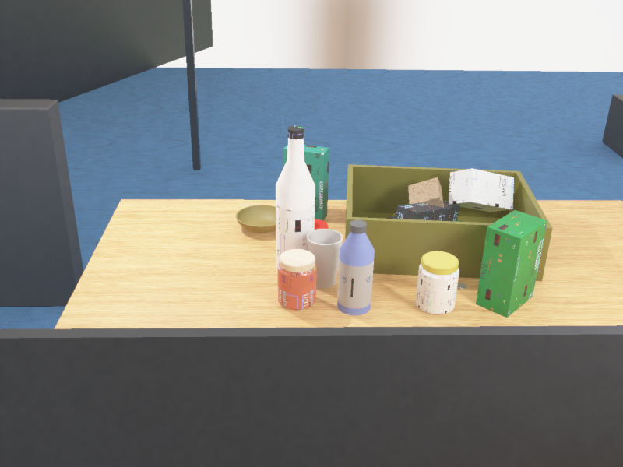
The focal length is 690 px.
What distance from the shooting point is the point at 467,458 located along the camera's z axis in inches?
39.06

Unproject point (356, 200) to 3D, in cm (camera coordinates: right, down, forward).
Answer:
(10.7, -7.9, 164.2)

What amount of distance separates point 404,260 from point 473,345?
19.26 inches

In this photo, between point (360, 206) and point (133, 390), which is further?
point (360, 206)

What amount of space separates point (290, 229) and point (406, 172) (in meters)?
0.403

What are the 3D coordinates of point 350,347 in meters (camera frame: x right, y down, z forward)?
(0.050, 0.149, 0.895)

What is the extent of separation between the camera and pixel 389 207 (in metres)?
1.645

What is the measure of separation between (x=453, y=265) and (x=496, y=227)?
0.101 meters

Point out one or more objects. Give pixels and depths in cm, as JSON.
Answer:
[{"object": "cup", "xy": [325, 254], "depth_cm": 130.0}, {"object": "jar", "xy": [437, 282], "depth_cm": 122.9}, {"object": "bottle", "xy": [294, 198], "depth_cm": 129.6}, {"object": "box", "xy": [481, 190], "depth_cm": 148.0}]

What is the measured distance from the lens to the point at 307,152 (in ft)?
5.056

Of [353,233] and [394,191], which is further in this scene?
[394,191]

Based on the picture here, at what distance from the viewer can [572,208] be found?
1.703m

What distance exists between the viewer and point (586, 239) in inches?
61.22

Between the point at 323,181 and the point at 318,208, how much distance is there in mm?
68

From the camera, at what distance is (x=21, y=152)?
7.293 ft

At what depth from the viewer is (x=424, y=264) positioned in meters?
1.238

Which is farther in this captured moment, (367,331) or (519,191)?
(519,191)

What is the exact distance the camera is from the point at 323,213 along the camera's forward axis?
160.6cm
